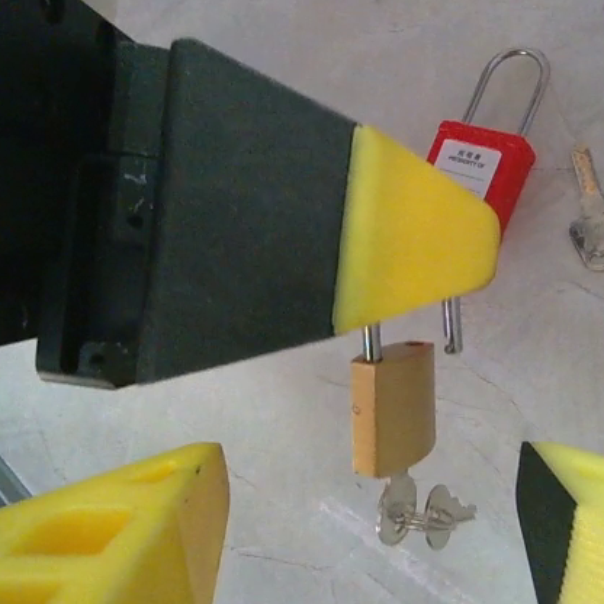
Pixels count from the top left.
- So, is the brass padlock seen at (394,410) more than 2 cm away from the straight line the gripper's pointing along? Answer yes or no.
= no
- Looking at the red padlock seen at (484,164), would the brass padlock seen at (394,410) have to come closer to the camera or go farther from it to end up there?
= farther
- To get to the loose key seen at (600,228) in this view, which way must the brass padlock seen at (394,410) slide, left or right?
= right
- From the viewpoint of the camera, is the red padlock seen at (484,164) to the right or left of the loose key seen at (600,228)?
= left
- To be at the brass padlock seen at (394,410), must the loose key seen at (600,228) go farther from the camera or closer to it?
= closer
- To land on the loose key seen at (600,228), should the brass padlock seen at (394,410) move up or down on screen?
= up
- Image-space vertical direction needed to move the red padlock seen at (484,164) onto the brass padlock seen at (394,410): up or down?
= down
